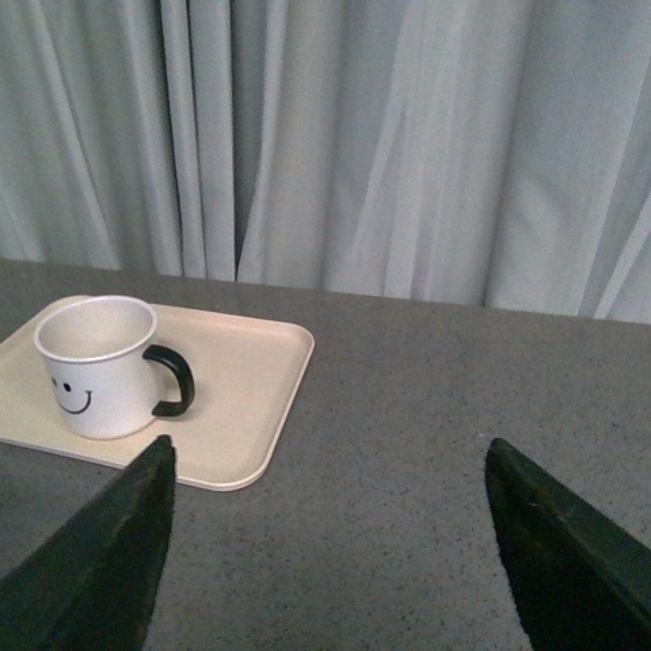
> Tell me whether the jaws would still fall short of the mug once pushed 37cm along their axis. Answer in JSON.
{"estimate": false}
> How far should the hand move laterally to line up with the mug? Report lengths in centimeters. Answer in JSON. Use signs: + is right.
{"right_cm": -14.1}
